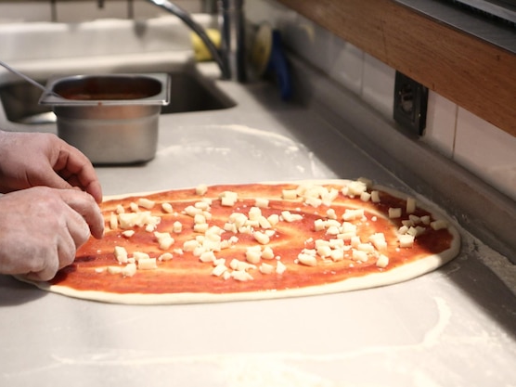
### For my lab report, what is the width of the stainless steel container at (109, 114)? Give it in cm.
14.4

